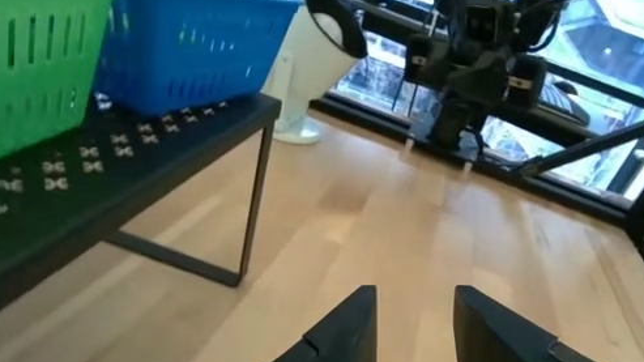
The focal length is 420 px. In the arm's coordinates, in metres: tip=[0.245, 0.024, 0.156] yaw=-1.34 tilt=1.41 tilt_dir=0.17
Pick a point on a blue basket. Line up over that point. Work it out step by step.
Blue basket: pixel (192, 42)
Where the gripper would land: below the image
Error right in the image ≈ -0.101 m
Error up in the image ≈ 0.112 m
Image right, in the arm's axes = (cos(yaw), sin(yaw)) = (cos(-1.34), sin(-1.34)) = (0.229, -0.973)
Image up, in the arm's axes = (-sin(yaw), cos(yaw)) = (0.973, 0.229)
Move = error right × image right + error up × image up = -0.101 × (0.229, -0.973) + 0.112 × (0.973, 0.229) = (0.086, 0.124) m
New position = tip + move = (0.245, 0.024) + (0.086, 0.124) = (0.331, 0.148) m
Length of the move = √(0.086² + 0.124²) = 0.151 m
Lined up before moving (within 0.02 m)? 0.151 ≥ 0.02, so no
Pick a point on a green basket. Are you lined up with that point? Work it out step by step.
Green basket: pixel (26, 33)
Where the gripper would land: below the image
Error right in the image ≈ -0.123 m
Error up in the image ≈ 0.045 m
Image right, in the arm's axes = (cos(yaw), sin(yaw)) = (cos(-1.34), sin(-1.34)) = (0.229, -0.973)
Image up, in the arm's axes = (-sin(yaw), cos(yaw)) = (0.973, 0.229)
Move = error right × image right + error up × image up = -0.123 × (0.229, -0.973) + 0.045 × (0.973, 0.229) = (0.016, 0.130) m
New position = tip + move = (0.245, 0.024) + (0.016, 0.130) = (0.261, 0.154) m
Length of the move = √(0.016² + 0.130²) = 0.131 m
Lined up (within 0.02 m)? 0.131 ≥ 0.02, so no
